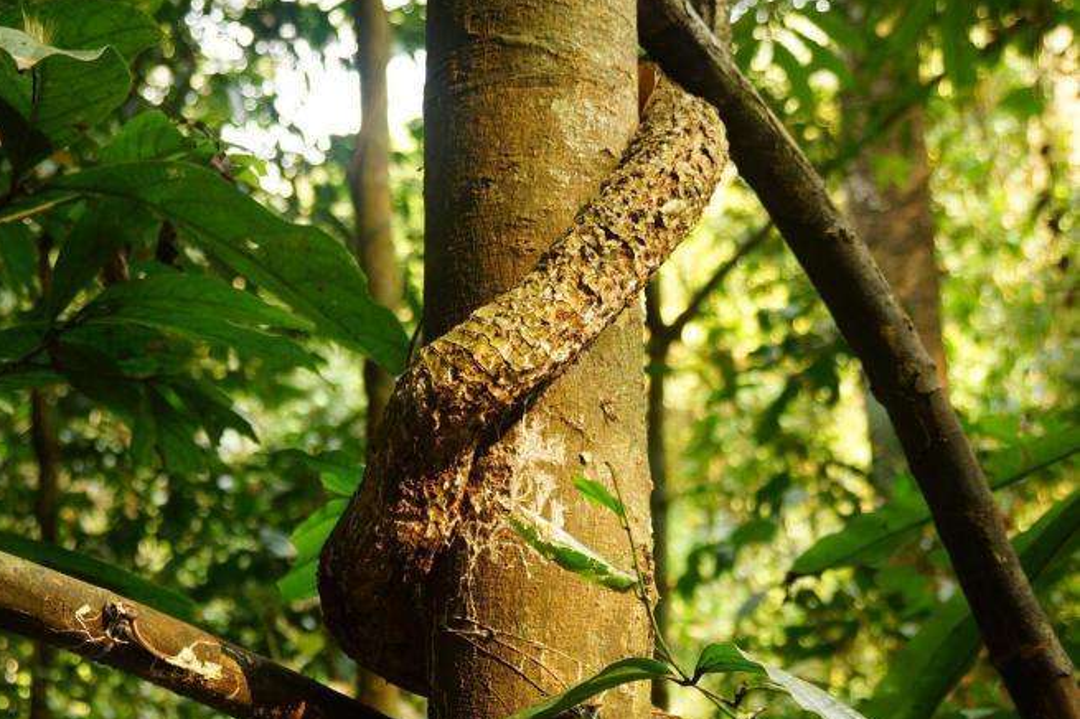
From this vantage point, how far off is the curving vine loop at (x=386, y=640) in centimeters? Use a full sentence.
The camera depth at the curving vine loop at (x=386, y=640) is 138 cm.
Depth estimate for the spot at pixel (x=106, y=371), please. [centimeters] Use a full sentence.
Relative to the camera, the spot at pixel (x=106, y=371) sits at a depth of 177 cm.
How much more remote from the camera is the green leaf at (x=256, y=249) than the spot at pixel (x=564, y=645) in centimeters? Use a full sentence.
The front-to-back separation from the spot at pixel (x=564, y=645) back to the green leaf at (x=256, y=249) is 33 cm.
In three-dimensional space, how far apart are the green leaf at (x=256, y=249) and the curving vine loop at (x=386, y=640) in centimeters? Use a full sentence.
The real-world distance between the green leaf at (x=256, y=249) and the curving vine loop at (x=386, y=640) is approximately 39 cm.
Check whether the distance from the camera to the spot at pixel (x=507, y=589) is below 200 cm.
Yes
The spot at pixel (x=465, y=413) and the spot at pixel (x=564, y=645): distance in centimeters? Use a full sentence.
As the crow flies, the spot at pixel (x=465, y=413) to the spot at pixel (x=564, y=645) is 15 cm.
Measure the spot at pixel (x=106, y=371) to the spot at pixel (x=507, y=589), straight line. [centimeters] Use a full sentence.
The distance from the spot at pixel (x=106, y=371) to the spot at pixel (x=507, y=589) is 61 cm.
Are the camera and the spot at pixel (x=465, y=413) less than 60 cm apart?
No
